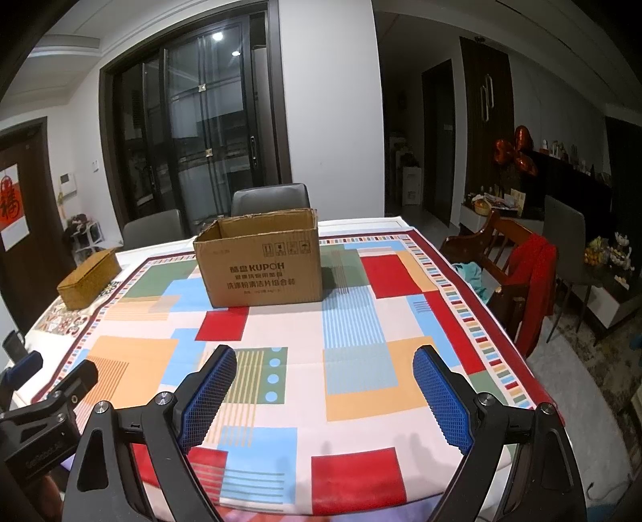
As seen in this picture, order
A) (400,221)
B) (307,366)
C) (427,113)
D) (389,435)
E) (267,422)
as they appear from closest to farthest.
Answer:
(389,435) → (267,422) → (307,366) → (400,221) → (427,113)

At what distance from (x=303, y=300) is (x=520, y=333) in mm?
660

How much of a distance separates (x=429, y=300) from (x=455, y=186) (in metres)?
2.577

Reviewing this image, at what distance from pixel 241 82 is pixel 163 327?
5.196 feet

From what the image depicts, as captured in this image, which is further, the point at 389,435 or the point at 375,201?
the point at 375,201

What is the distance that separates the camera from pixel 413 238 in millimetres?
728

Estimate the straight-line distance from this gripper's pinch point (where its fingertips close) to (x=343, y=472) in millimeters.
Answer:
199

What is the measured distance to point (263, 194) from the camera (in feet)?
3.574

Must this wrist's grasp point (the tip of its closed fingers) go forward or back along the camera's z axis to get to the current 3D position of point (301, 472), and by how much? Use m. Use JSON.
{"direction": "forward", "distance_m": 0.084}

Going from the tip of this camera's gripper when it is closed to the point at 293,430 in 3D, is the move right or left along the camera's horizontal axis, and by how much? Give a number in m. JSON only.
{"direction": "left", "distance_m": 0.040}

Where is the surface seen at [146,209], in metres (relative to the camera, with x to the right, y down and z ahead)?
(-1.675, -0.632, 1.833)

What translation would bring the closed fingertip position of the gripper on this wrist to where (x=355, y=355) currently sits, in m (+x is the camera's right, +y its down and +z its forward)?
(0.047, 0.085, 0.237)

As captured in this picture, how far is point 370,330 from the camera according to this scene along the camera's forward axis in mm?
409

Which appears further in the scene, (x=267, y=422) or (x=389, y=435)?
(x=267, y=422)

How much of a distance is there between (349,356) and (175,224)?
982mm

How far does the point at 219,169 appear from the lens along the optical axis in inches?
60.04

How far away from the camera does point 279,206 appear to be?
109.1 centimetres

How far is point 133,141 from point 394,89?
12.413 feet

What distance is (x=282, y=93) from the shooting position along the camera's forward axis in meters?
1.187

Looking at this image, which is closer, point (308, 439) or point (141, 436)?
point (141, 436)

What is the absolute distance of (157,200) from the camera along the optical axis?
1622 mm

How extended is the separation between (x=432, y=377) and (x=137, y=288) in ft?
2.569

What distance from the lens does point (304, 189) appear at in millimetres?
1088

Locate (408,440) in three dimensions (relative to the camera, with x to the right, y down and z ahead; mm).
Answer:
(100, 196, 236)

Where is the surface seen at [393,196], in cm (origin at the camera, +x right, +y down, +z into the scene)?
(107.1, -124.0, 360.6)

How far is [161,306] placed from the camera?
0.503 meters

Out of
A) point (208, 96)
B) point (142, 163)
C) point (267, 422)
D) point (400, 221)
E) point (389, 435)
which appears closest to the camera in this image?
point (389, 435)
